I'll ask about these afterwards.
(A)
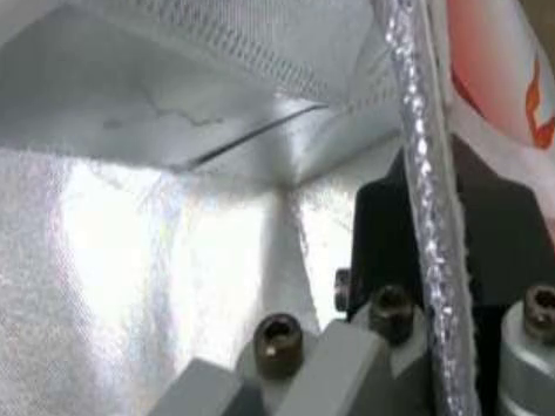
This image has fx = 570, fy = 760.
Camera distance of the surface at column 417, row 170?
94mm
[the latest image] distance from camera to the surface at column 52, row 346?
247mm
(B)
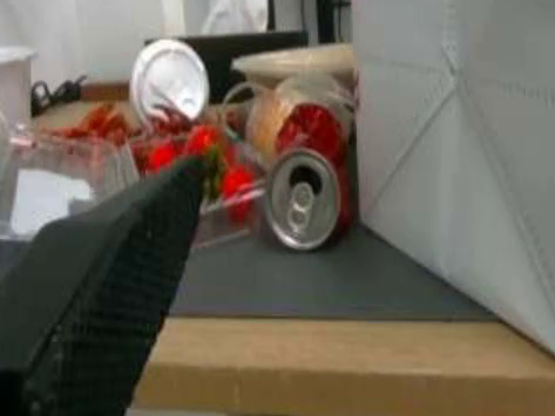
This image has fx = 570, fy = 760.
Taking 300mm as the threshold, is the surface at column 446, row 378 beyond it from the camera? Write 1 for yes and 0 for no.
0
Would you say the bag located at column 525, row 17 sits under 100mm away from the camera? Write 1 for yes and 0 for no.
0
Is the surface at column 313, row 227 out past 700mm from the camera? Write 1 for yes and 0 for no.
0
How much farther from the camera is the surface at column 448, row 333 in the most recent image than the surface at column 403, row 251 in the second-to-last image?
161mm
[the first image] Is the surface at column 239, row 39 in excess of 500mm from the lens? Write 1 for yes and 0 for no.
0
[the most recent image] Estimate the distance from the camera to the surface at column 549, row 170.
225mm
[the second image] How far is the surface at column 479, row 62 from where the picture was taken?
265mm
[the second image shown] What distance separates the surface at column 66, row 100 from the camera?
963mm
